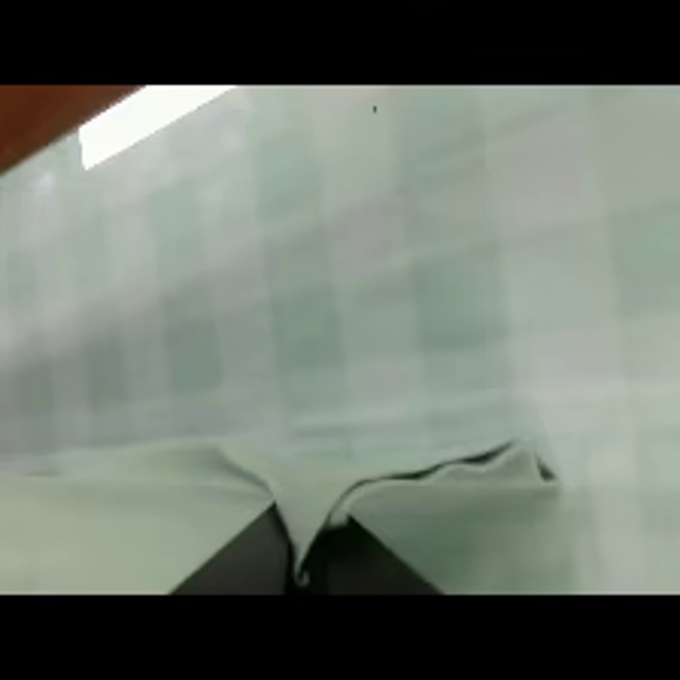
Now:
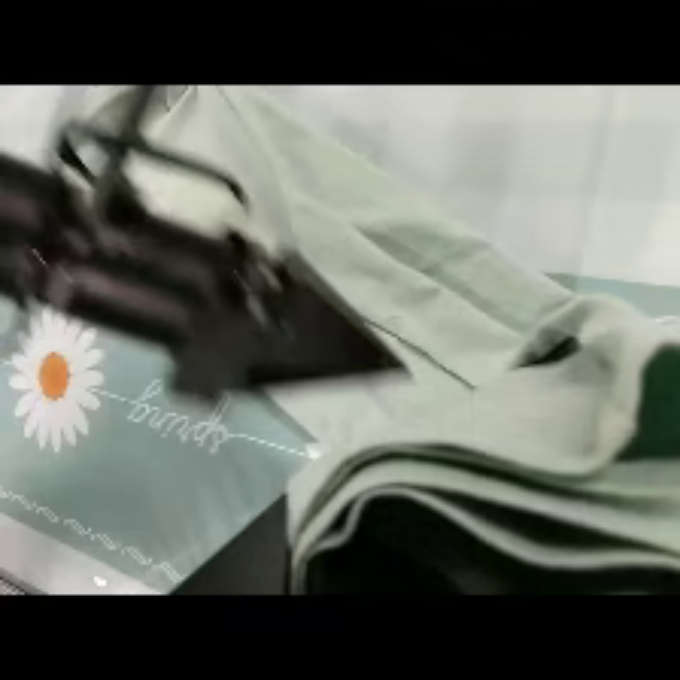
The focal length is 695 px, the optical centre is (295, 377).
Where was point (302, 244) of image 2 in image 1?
out of view
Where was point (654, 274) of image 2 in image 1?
out of view
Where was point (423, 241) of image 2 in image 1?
out of view
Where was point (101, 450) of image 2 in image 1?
out of view
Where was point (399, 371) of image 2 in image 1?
out of view
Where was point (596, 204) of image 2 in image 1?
out of view
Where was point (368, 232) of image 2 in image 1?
out of view
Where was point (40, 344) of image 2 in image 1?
out of view
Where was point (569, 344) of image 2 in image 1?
out of view
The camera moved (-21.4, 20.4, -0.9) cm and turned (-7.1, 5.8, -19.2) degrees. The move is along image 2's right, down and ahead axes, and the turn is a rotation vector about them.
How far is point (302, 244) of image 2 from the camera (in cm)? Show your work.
Match in image 1: out of view, so can't triangulate
Depth by eye ≈ 43.2 cm
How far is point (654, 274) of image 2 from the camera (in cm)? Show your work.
Match in image 1: out of view, so can't triangulate
Depth by eye ≈ 34.6 cm
